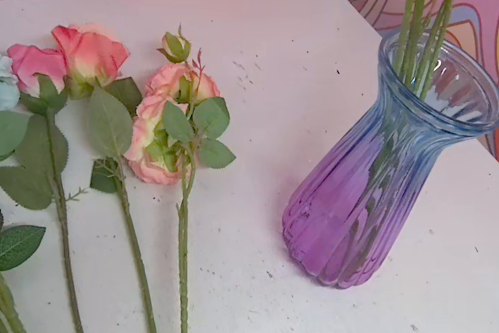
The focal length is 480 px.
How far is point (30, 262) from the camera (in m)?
0.376
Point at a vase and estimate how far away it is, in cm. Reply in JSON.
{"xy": [352, 201], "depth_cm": 39.5}
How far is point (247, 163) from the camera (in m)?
0.525
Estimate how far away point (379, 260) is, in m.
0.431
